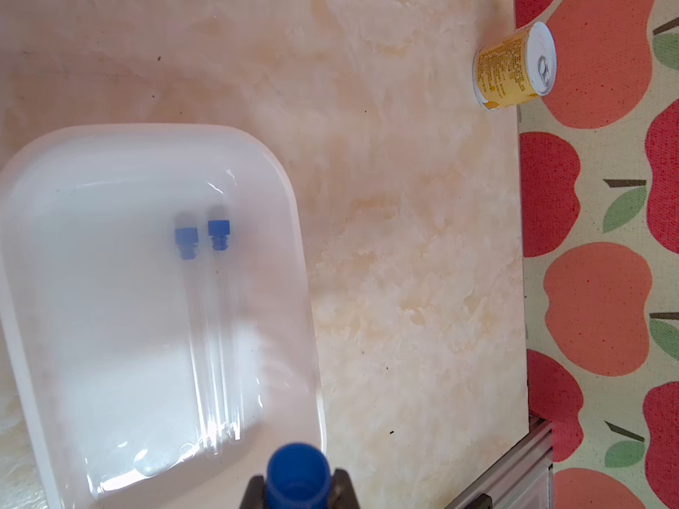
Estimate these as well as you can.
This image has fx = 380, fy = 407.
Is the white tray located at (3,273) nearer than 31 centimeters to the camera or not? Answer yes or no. yes
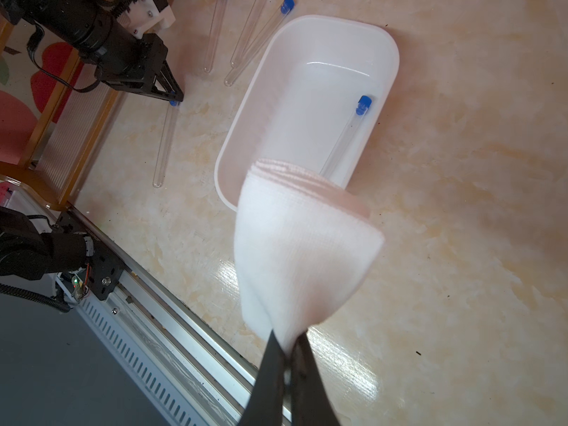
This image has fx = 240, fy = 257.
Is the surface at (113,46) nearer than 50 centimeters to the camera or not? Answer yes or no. yes
